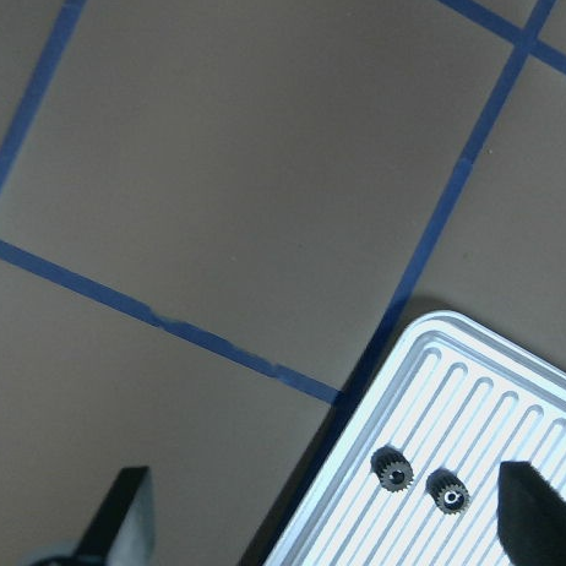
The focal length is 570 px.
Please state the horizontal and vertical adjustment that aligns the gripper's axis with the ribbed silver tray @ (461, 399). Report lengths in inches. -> 4.0 in right / 1.7 in down
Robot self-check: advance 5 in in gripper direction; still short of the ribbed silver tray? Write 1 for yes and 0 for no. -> 1
